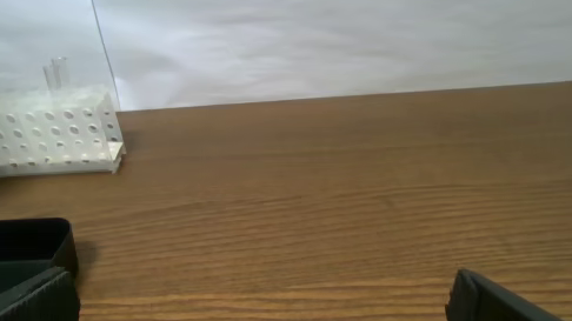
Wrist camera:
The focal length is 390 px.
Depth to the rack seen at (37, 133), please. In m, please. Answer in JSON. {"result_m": 0.428}
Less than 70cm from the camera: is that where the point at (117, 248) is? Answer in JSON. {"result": true}
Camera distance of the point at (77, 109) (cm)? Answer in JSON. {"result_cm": 41.9}
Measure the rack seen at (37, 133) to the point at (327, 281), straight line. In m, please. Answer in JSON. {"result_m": 0.365}
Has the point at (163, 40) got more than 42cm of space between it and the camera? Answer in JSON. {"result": true}
